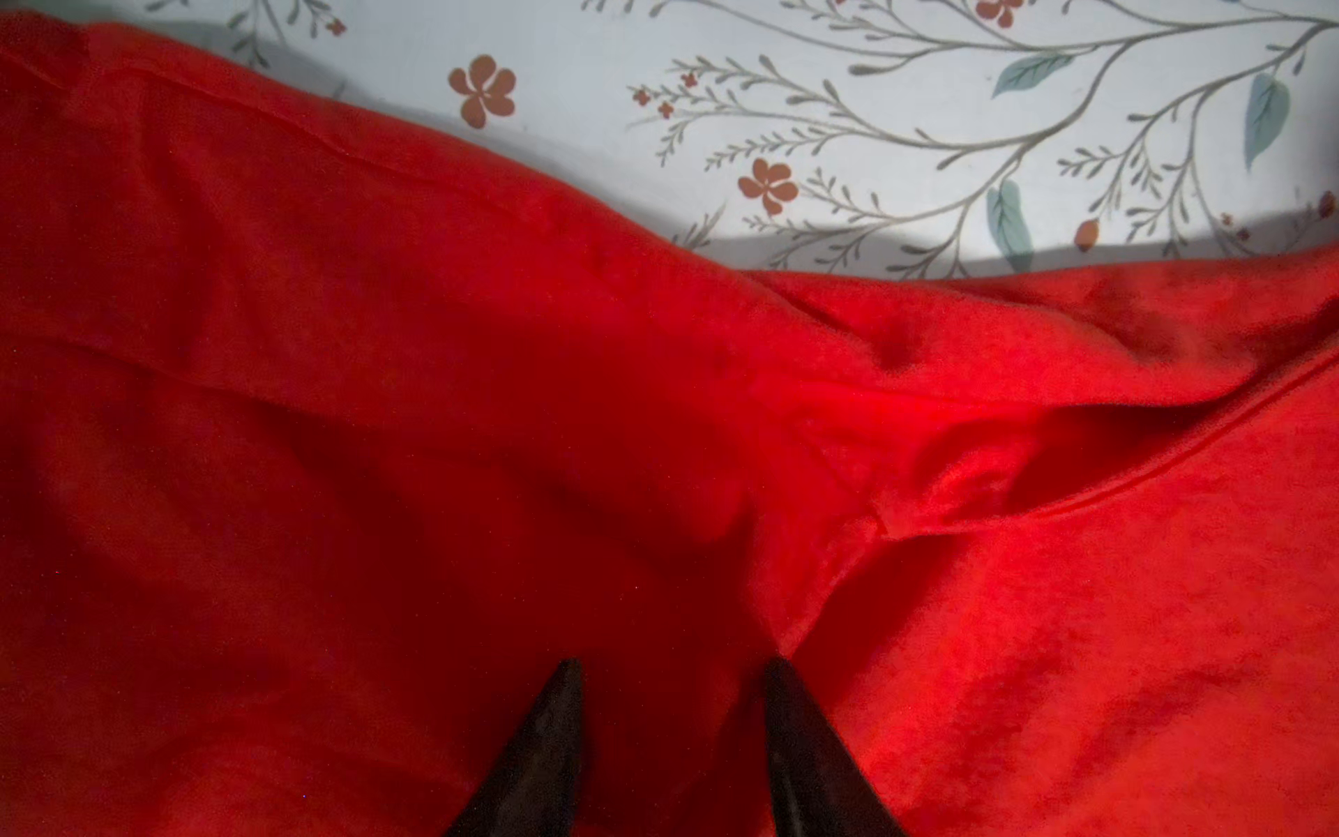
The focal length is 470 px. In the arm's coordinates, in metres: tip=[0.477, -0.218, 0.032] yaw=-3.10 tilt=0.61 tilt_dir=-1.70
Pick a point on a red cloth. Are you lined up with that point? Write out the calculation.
Red cloth: at (411, 440)
Going straight down, the gripper lands at: (665, 687)
Gap right in the image ≈ -0.053 m
Gap up in the image ≈ 0.047 m
Image right, in the arm's axes = (cos(yaw), sin(yaw)) = (cos(-3.10), sin(-3.10)) = (-0.999, -0.042)
Image up, in the arm's axes = (-sin(yaw), cos(yaw)) = (0.042, -0.999)
Move = gap right × image right + gap up × image up = -0.053 × (-0.999, -0.042) + 0.047 × (0.042, -0.999) = (0.055, -0.045) m
New position = tip + move = (0.477, -0.218) + (0.055, -0.045) = (0.532, -0.263) m
Length of the move = √(0.055² + (-0.045)²) = 0.071 m
Lined up (within 0.02 m)? 0.071 ≥ 0.02, so no
